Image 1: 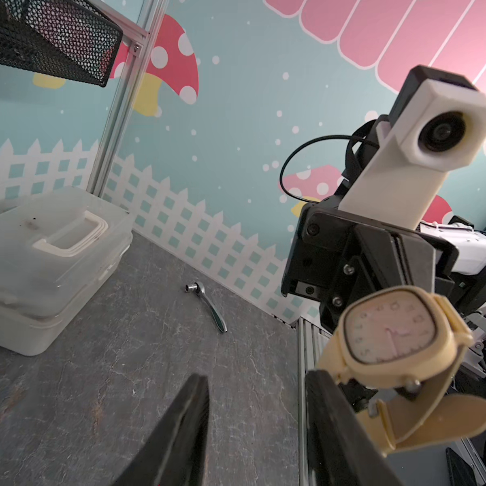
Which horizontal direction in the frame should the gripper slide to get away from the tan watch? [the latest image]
left
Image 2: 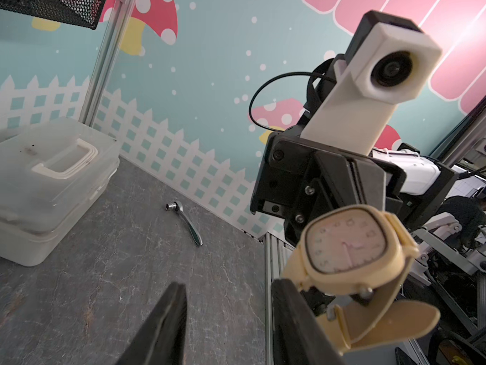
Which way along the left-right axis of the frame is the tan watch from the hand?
right
